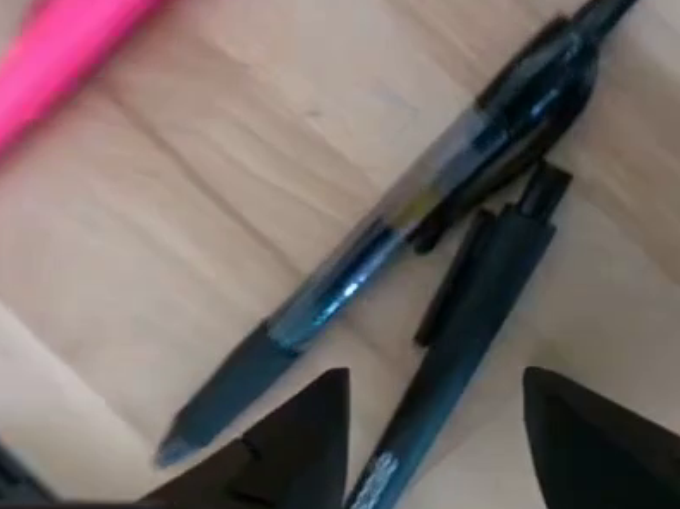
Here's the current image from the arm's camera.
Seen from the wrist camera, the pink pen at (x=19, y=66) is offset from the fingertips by 8.5 cm to the left.
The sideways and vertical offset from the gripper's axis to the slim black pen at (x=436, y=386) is 0.0 cm to the left and 0.2 cm up.
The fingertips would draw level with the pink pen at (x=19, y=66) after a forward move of 2.7 cm.
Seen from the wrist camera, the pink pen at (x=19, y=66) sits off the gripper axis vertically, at 5.9 cm up.
